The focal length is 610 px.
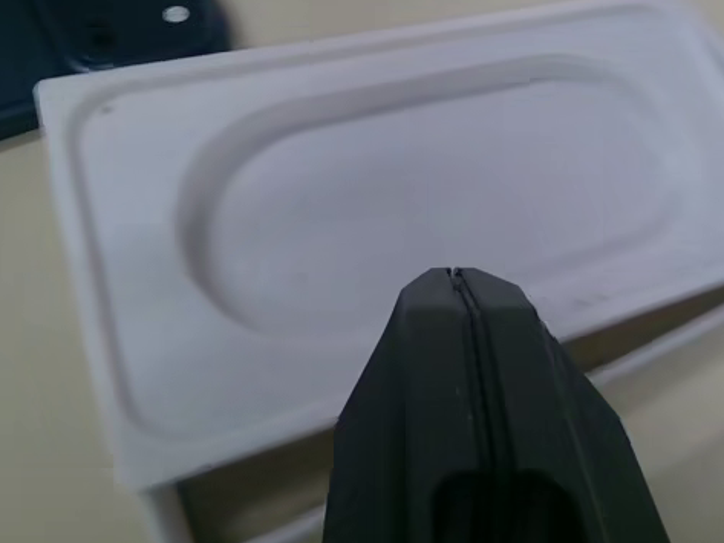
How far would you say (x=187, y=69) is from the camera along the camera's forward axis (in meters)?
0.149

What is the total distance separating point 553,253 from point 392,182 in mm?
39

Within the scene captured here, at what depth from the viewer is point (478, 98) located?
0.152m

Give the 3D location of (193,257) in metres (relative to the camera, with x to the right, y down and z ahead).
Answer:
(-0.033, -0.003, 0.122)

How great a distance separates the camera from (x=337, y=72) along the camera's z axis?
0.493ft

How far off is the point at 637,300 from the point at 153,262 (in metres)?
0.101

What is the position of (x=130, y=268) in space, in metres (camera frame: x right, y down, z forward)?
(-0.045, -0.001, 0.120)

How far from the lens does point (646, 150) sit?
0.152 m

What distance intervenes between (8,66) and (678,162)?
0.173 meters

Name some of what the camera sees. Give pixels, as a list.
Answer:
- white box [225,540]
- flat white insert [438,173]

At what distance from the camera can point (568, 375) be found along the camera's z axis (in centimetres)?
6.8

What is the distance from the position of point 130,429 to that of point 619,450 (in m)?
0.080

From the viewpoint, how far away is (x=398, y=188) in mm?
134

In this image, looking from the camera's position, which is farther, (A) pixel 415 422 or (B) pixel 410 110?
(B) pixel 410 110

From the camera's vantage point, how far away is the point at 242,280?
4.74 inches

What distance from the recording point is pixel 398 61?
152mm

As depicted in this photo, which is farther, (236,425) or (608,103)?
(608,103)

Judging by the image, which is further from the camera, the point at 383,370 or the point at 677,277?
the point at 677,277
